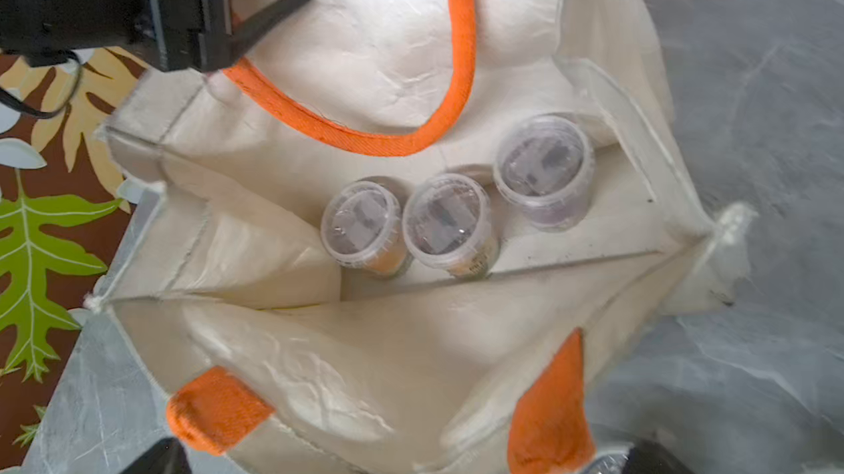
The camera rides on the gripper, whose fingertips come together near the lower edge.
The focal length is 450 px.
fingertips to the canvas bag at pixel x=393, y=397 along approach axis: 4.6 in
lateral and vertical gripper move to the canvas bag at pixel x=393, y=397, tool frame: 0.2 in to the left, then 4.4 in down
